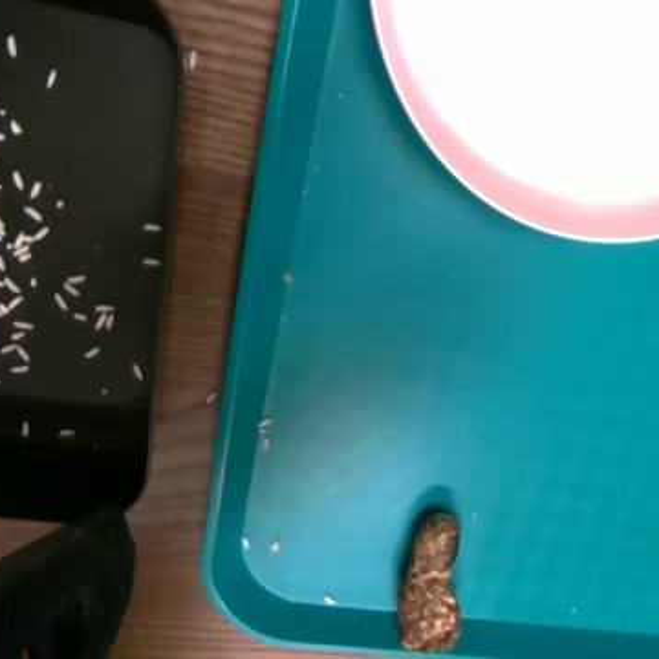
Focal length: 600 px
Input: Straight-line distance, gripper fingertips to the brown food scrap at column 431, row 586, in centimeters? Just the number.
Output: 19
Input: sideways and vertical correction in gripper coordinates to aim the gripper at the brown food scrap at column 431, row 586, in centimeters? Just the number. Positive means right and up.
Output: 1, -15
